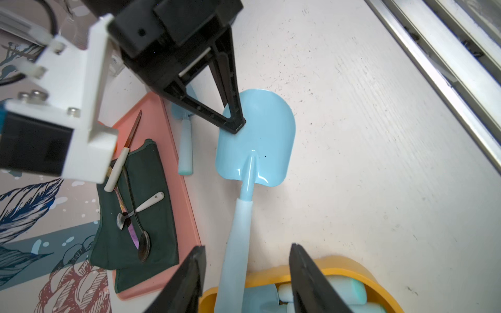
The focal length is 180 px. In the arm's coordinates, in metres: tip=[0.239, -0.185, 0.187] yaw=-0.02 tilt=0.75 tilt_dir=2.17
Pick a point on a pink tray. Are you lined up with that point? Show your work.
Pink tray: at (180, 200)
Spot straight below the gripper: (306, 205)
Gap right in the picture ≈ -0.239 m
Gap up in the picture ≈ -0.007 m (measured parallel to the ground, though from here the point appears above the landing spot)
Picture right, in the arm's axes = (cos(yaw), sin(yaw)) = (cos(-0.02), sin(-0.02)) = (1.000, -0.020)
Picture up, in the arm's axes = (-sin(yaw), cos(yaw)) = (0.020, 1.000)
Move = gap right × picture right + gap up × picture up = -0.239 × (1.000, -0.020) + (-0.007) × (0.020, 1.000) = (-0.239, -0.002) m
New position = tip + move = (0.239, -0.185) + (-0.239, -0.002) = (0.000, -0.187) m
Distance to move = √((-0.239)² + (-0.002)²) = 0.239 m
Lined up (within 0.02 m)? 0.239 ≥ 0.02, so no
